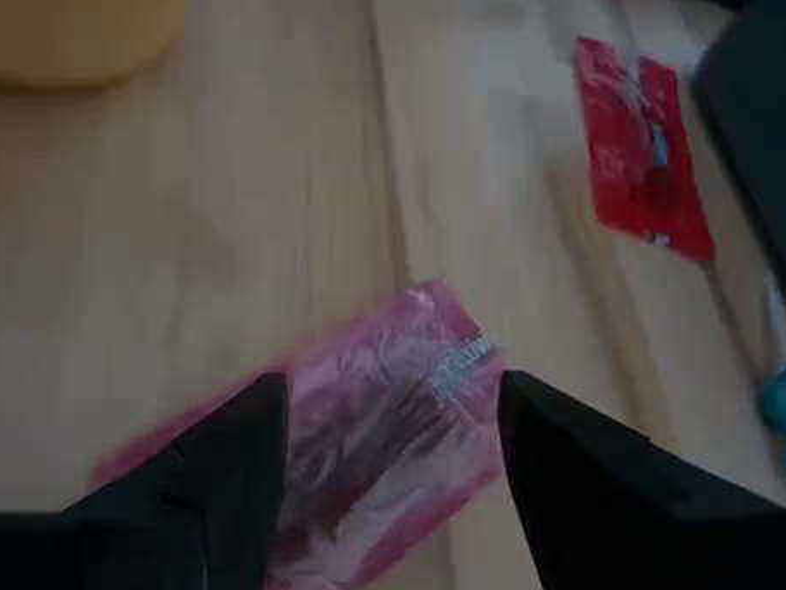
If a tool sits on the left side of the red packet seen at (642, 163) in the camera's view and pushes it sideways, will the red packet seen at (642, 163) move away from the gripper?
yes
Going by the picture, should the yellow bin seen at (18, 35) be shifted right or left to make it more off-centre?
left
